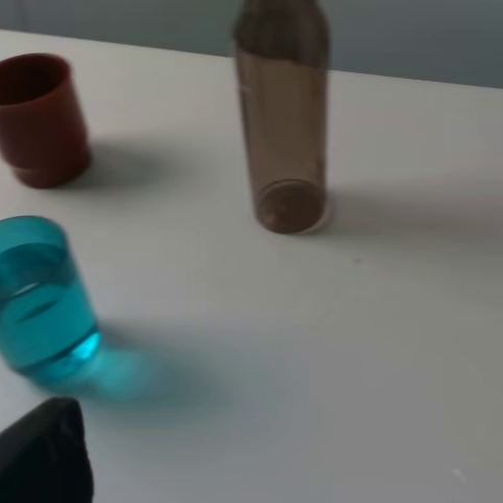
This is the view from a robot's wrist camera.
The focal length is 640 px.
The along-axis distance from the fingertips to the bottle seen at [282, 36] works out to 31.7cm.
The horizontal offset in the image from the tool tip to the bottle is 1.1cm to the left.
